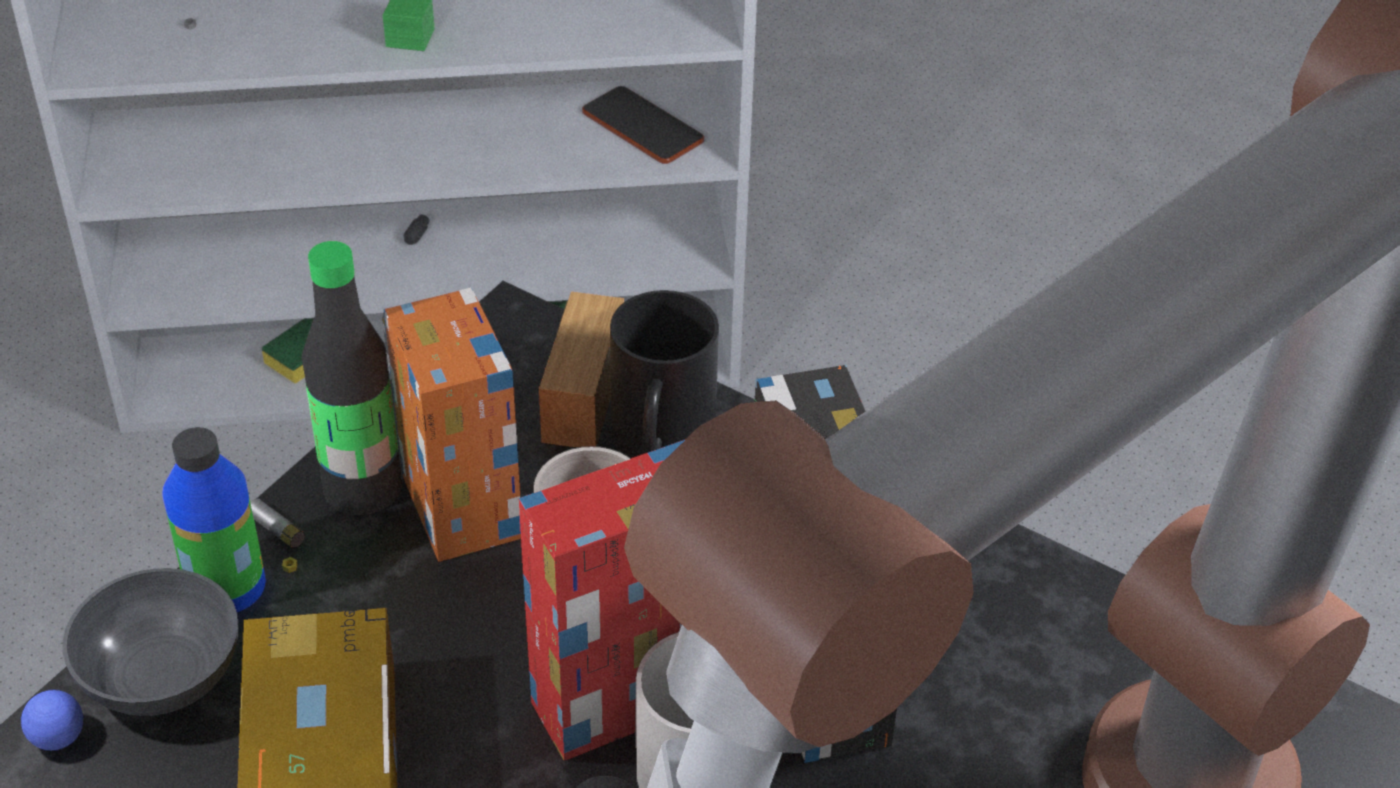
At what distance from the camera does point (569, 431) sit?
1585 millimetres

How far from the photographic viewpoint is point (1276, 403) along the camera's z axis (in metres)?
1.125

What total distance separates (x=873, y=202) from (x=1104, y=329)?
2.185 meters

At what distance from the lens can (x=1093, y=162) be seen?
124.77 inches

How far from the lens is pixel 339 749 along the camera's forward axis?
131.2 centimetres

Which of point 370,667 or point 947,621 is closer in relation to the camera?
point 947,621

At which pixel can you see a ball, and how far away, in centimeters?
[52,720], 135.8 centimeters

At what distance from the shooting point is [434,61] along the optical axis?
7.819 feet

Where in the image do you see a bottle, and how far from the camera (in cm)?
(349,391), 145.2 cm

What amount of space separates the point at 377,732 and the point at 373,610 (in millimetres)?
103

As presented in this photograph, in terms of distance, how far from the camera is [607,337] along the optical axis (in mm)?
1600

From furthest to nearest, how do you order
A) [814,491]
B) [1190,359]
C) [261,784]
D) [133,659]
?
1. [133,659]
2. [261,784]
3. [1190,359]
4. [814,491]

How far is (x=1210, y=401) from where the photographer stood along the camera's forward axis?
279.4 centimetres

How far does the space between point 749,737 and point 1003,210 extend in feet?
7.424

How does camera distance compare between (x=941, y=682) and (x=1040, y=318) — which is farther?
(x=941, y=682)

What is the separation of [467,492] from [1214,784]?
55.1 cm

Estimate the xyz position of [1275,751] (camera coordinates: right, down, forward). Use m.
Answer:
(0.382, 0.237, 1.359)

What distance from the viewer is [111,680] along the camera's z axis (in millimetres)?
1419

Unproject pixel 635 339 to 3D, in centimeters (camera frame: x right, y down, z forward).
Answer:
(-5.0, -4.2, 158.6)
